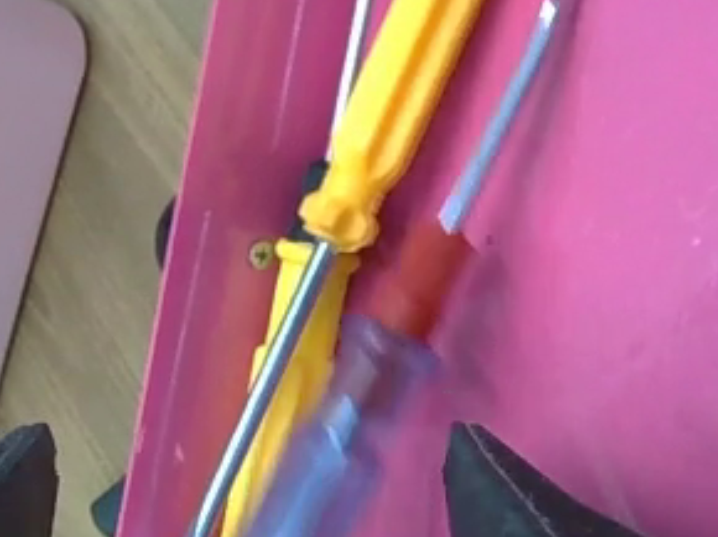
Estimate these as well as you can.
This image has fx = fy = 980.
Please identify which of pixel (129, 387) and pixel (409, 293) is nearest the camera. pixel (409, 293)
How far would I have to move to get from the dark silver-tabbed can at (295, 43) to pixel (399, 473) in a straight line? There isn't a dark silver-tabbed can in this view.
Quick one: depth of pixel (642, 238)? 0.177 m
